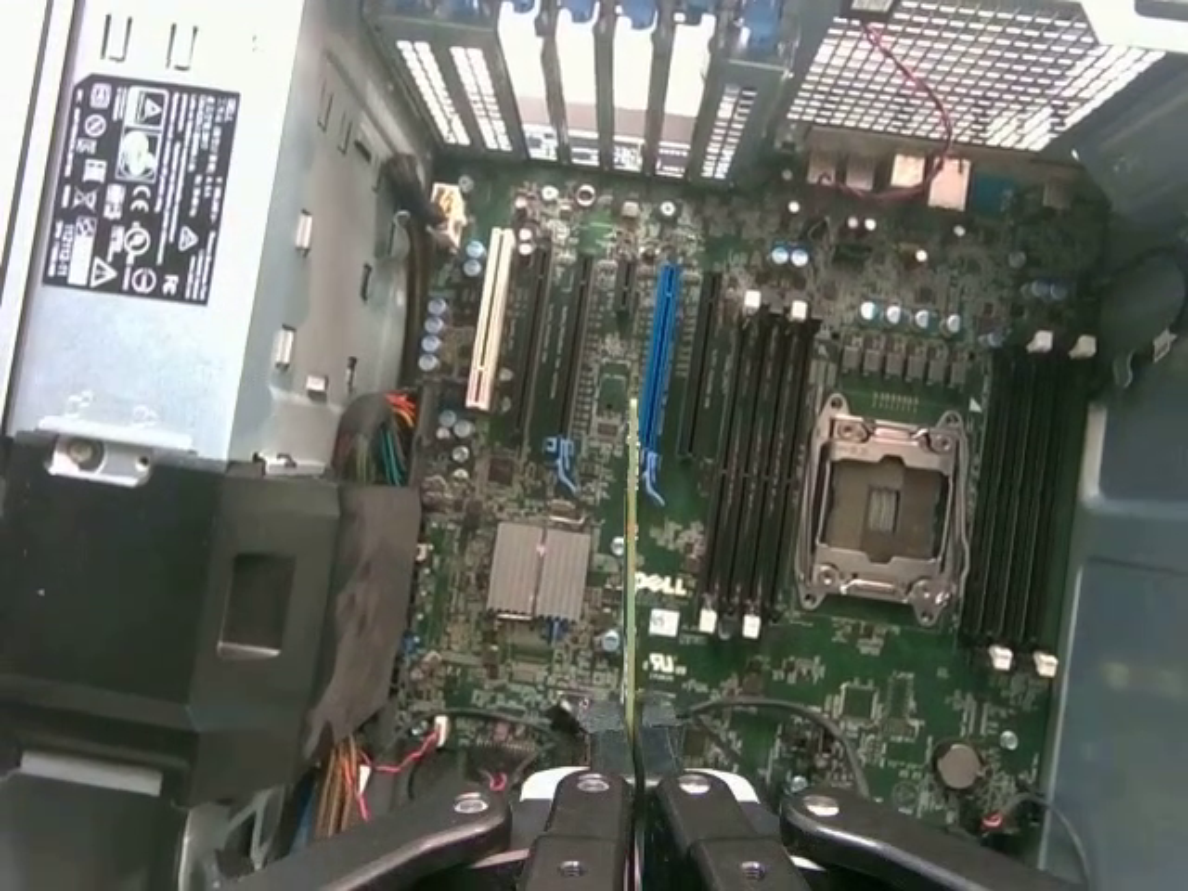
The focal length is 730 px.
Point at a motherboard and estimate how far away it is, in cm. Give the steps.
Location: (851, 366)
Edge pixels: (424, 435), (1072, 504)
Apparent span = sqrt((1072 - 424)^2 + (504 - 435)^2) = 652 px
Physical span: about 31.1 cm
Depth = focal length * physical span / apparent span = 730 * 31.1 / 652 = 34.8 cm
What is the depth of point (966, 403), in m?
0.35
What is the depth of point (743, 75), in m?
0.26
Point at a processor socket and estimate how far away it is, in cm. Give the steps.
Location: (884, 483)
Edge pixels: (875, 599), (899, 424)
Apparent span = sqrt((899 - 875)^2 + (599 - 424)^2) = 177 px
Physical span: about 8.3 cm
Depth = focal length * physical span / apparent span = 730 * 8.3 / 177 = 34.2 cm
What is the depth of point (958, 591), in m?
0.34
